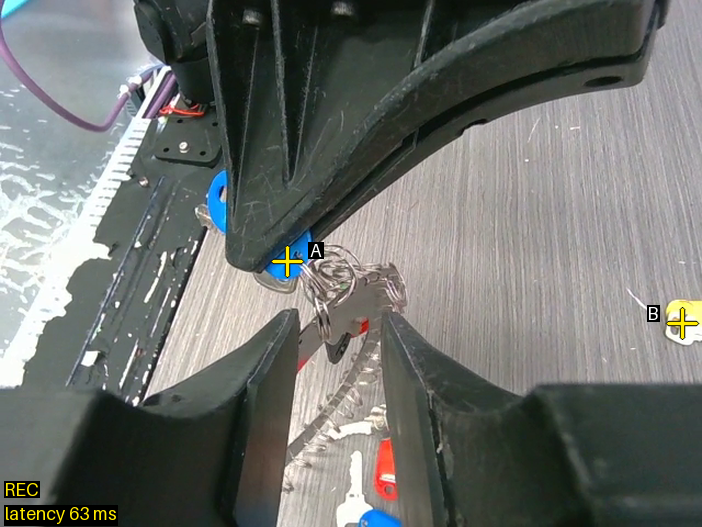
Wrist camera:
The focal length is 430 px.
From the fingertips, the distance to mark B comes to 0.32 m.
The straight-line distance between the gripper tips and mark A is 0.03 m.
